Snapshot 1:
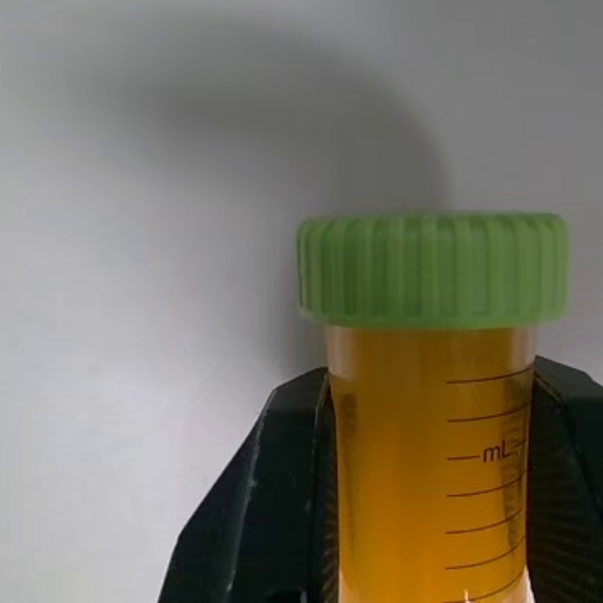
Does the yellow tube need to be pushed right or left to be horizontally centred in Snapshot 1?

left

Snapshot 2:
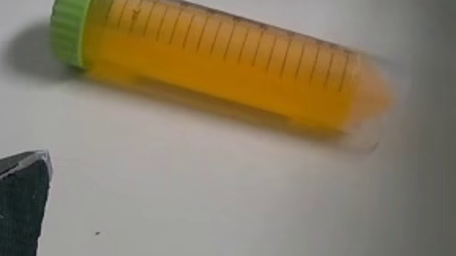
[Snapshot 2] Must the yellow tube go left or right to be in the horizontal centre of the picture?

right

